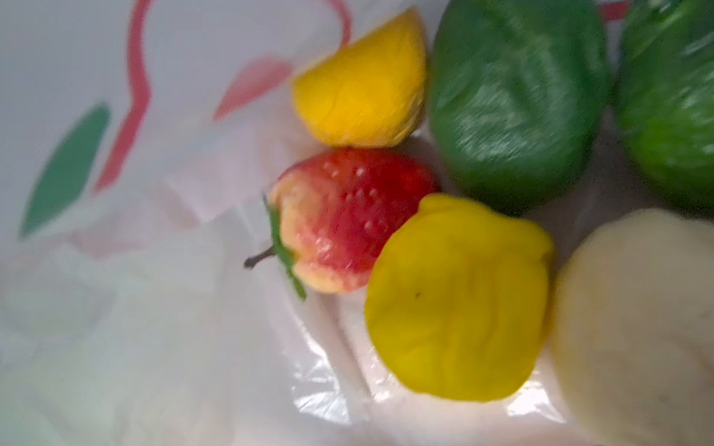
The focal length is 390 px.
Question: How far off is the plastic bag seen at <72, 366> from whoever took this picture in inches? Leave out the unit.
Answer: 11.5

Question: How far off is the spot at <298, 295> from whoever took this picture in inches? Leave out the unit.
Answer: 8.4

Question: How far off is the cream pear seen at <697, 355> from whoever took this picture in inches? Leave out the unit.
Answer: 3.7

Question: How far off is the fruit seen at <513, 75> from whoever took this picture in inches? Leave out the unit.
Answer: 4.7

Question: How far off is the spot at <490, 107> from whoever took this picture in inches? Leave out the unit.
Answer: 4.9

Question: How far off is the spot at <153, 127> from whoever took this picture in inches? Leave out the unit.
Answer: 10.9

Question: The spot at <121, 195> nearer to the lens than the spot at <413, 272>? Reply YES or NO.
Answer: NO

